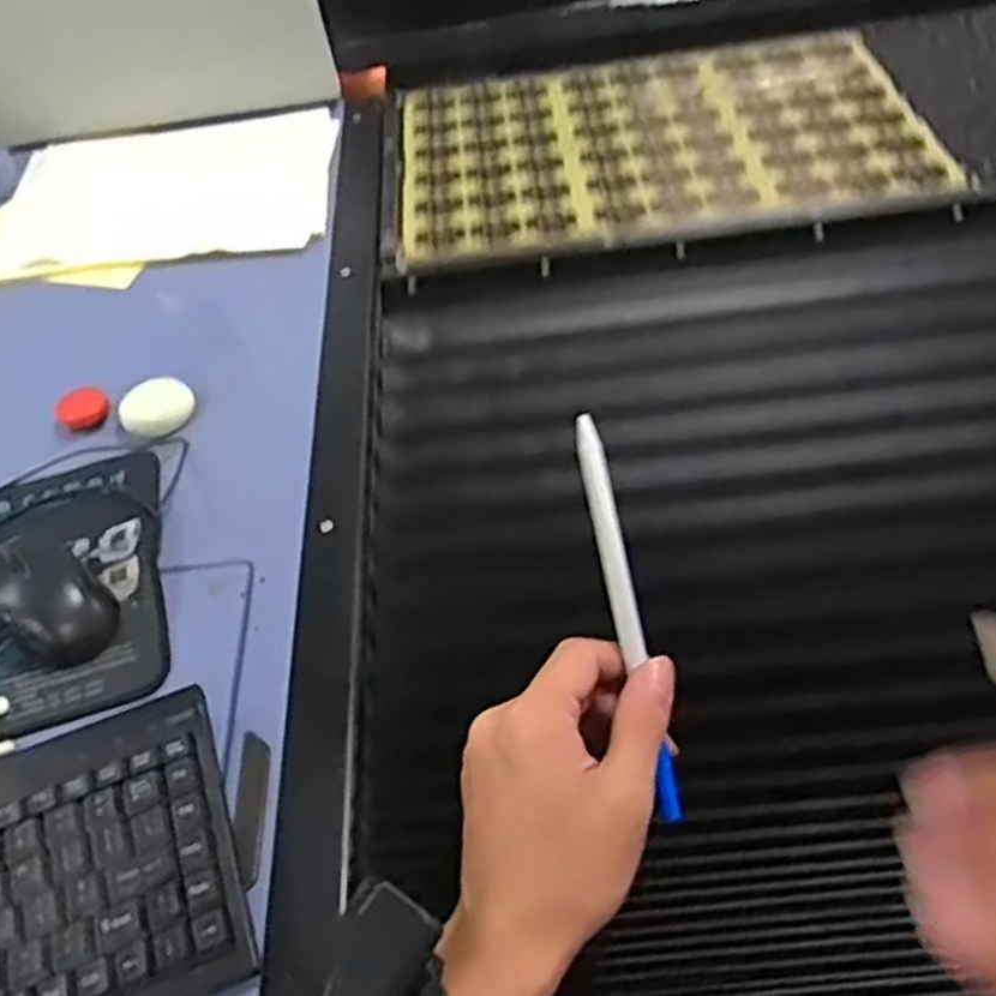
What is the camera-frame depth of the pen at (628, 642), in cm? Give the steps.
Opposite edges: (582, 415), (675, 823)
True span across the line of sight: about 17.3 cm
Span in the image = sqrt((675 - 582)^2 + (823 - 415)^2) = 418 px
Focal length: about 920 px
Distance = focal length * true span / span in the image = 920 * 17.3 / 418 = 38.1 cm
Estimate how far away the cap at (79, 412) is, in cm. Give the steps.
Opposite edges: (54, 409), (110, 409)
True span across the line of sight: about 4.4 cm
Span in the image = 110 - 54 = 56 px
Distance = focal length * true span / span in the image = 920 * 4.4 / 56 = 72.3 cm
